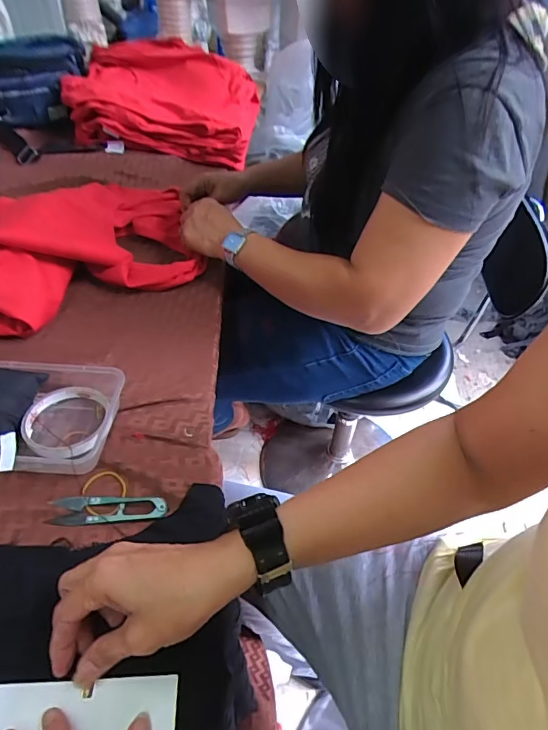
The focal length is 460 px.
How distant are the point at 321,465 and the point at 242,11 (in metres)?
1.152

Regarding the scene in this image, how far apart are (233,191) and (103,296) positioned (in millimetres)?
298

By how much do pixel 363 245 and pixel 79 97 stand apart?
2.388 feet

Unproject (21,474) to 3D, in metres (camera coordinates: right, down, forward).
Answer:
(-0.238, 0.104, 0.432)

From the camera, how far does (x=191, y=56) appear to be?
43.97 inches

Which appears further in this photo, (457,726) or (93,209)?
(93,209)

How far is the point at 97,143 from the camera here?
927mm

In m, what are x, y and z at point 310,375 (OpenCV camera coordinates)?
(0.058, 0.017, 0.720)

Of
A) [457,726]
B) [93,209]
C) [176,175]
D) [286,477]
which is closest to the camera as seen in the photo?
[457,726]

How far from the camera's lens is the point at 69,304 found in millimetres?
622

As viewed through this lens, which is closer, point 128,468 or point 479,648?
point 479,648

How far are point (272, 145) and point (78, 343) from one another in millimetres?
820

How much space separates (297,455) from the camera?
1192 mm

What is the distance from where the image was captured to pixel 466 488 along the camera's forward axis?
1.142 feet

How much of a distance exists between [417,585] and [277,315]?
430 mm

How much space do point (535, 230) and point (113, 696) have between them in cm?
74.7

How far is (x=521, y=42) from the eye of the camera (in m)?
0.484

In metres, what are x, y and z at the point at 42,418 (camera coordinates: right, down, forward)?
(-0.243, 0.057, 0.480)

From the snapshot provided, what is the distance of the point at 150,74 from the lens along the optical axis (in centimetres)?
108.5

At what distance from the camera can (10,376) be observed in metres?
0.467

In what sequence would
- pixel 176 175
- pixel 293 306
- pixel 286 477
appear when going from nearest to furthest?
1. pixel 293 306
2. pixel 176 175
3. pixel 286 477

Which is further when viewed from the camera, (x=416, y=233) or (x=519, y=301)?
(x=519, y=301)

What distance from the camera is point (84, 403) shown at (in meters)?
0.494
